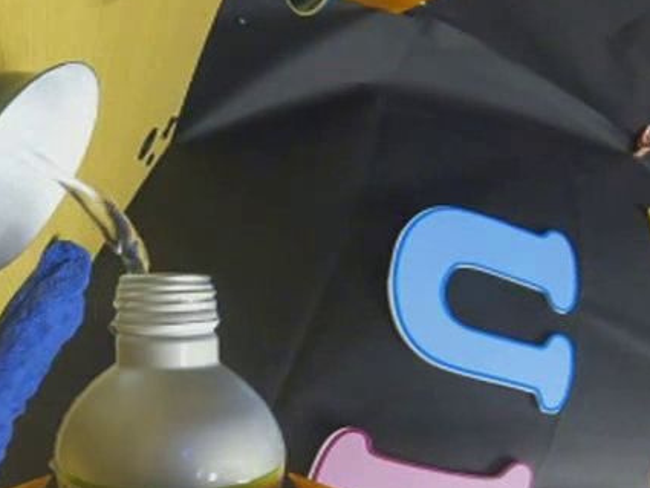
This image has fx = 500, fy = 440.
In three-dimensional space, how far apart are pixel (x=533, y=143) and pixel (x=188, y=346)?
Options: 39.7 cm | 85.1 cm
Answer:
85.1 cm
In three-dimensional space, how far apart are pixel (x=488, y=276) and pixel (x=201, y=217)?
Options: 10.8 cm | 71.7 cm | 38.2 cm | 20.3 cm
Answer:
38.2 cm
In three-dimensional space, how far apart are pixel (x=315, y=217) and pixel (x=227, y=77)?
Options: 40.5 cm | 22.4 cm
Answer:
22.4 cm
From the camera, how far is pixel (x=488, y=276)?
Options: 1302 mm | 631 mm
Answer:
631 mm
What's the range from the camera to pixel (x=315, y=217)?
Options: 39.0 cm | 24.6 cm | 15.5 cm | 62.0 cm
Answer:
62.0 cm
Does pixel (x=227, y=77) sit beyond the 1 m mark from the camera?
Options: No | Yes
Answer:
No
